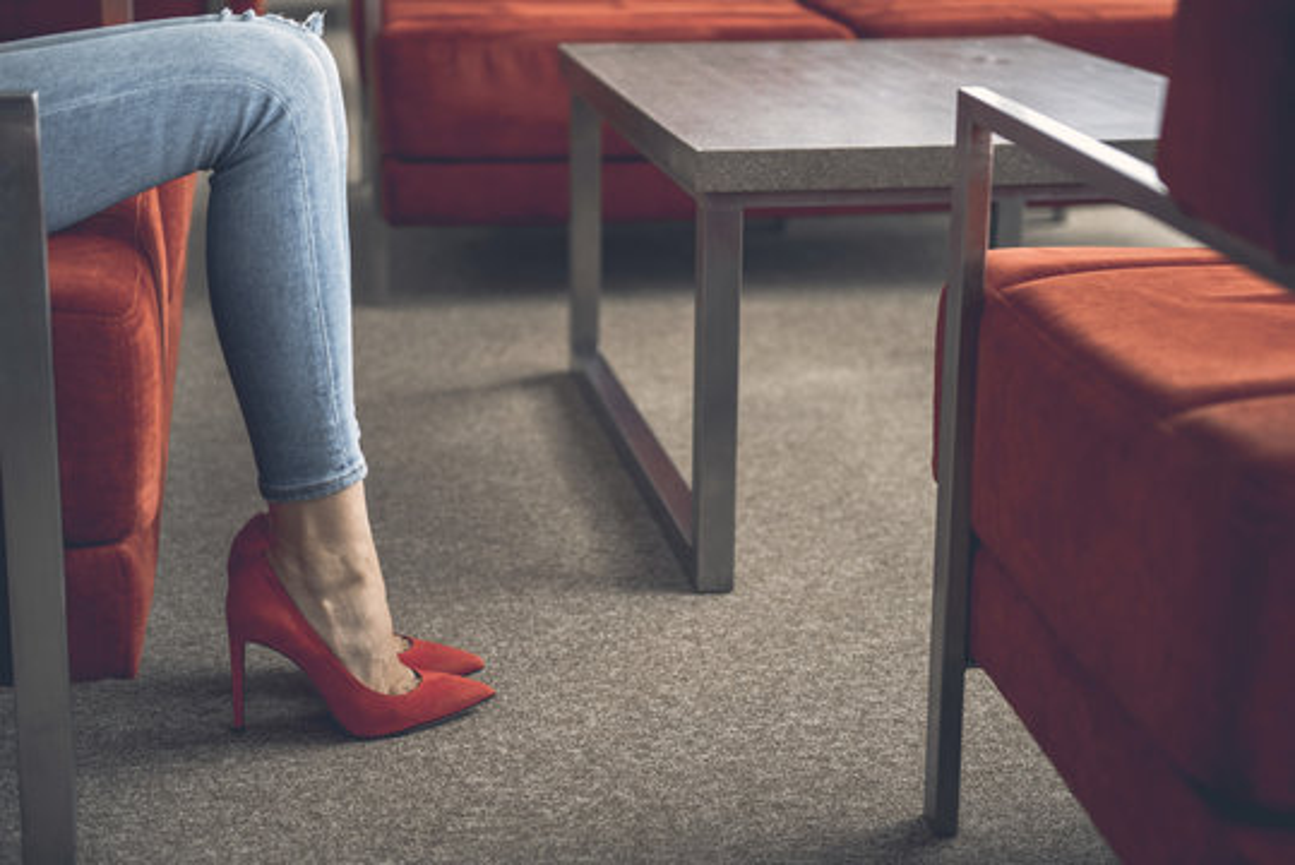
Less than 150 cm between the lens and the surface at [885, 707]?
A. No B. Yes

A

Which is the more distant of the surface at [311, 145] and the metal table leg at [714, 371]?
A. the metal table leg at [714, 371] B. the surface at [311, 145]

A

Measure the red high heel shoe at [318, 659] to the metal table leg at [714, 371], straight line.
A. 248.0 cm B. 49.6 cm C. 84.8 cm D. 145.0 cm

B

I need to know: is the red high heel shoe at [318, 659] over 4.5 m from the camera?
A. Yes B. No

B

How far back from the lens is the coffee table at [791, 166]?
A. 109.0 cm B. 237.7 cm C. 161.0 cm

B

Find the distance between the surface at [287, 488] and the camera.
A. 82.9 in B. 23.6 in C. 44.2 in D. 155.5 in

A

